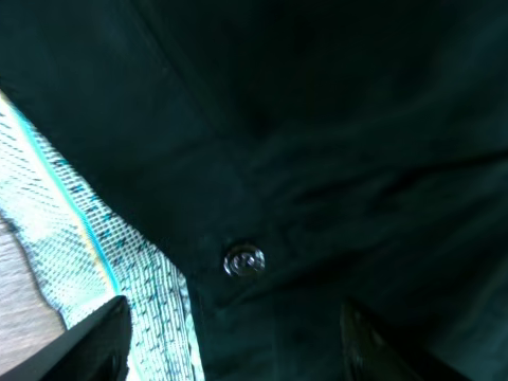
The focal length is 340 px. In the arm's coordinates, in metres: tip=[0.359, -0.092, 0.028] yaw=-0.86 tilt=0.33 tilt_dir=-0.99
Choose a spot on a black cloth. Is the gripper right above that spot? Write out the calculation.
Black cloth: at (265, 135)
Where the gripper would land: (203, 233)
Offset right in the image ~ 0.024 m
Offset up in the image ~ 0.035 m
Image right, in the arm's axes = (cos(yaw), sin(yaw)) = (cos(-0.86), sin(-0.86)) = (0.652, -0.758)
Image up, in the arm's axes = (-sin(yaw), cos(yaw)) = (0.758, 0.652)
Move = offset right * image right + offset up * image up = 0.024 * (0.652, -0.758) + 0.035 * (0.758, 0.652) = (0.042, 0.005) m
New position = tip + move = (0.359, -0.092) + (0.042, 0.005) = (0.401, -0.087) m
Length of the move = sqrt(0.042**2 + 0.005**2) = 0.042 m
Lined up (within 0.02 m)? 0.042 >= 0.02, so no
